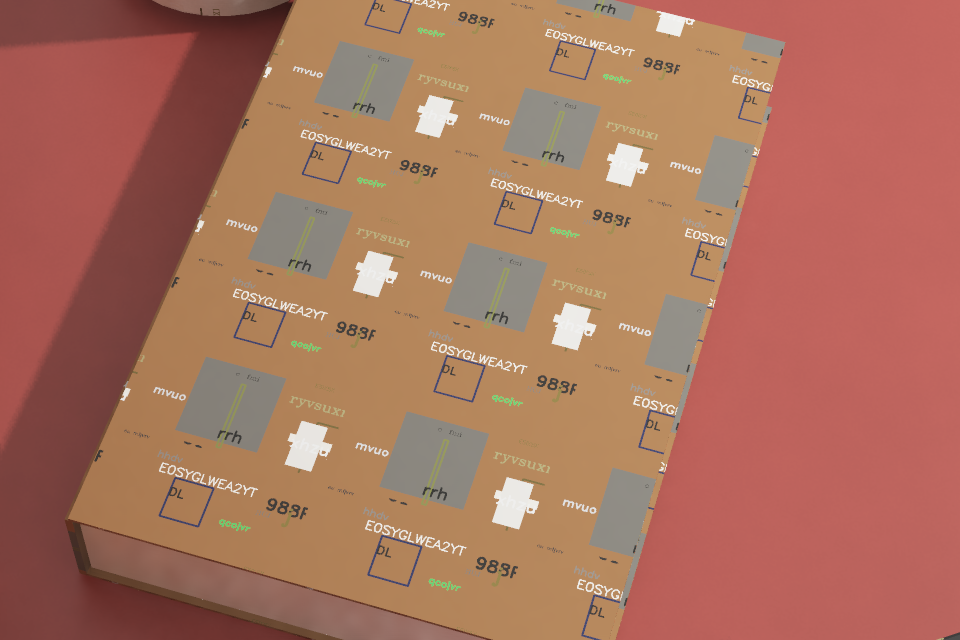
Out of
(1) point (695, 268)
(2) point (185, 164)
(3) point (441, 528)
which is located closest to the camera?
(3) point (441, 528)

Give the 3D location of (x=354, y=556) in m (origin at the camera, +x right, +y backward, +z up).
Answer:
(-0.029, -0.555, -0.056)

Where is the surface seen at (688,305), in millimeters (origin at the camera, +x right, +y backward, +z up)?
(52, -594, 4)

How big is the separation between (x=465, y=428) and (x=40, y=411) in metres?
0.115

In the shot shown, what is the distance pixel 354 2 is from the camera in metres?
0.644

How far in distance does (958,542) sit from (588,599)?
105 millimetres

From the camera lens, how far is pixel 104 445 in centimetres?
57.0

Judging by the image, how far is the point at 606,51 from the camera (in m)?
0.637

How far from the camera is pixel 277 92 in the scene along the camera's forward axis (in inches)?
24.68

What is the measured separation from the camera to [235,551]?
21.87 inches

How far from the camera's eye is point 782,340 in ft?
2.050

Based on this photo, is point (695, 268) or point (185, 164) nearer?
point (695, 268)

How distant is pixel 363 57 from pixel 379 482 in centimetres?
12.9

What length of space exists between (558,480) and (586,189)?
0.086m

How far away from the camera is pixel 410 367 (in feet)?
1.913

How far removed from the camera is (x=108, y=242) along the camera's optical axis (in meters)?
0.637

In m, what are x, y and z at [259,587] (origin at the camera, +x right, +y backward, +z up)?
(-0.053, -0.565, -0.064)

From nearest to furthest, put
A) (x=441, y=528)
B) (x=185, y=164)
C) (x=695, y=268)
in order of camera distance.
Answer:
(x=441, y=528) → (x=695, y=268) → (x=185, y=164)

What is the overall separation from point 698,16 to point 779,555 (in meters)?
0.173

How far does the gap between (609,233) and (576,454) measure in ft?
0.214

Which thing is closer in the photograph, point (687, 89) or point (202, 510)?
point (202, 510)

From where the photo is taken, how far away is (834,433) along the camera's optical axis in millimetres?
610

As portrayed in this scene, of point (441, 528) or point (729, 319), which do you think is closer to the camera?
point (441, 528)
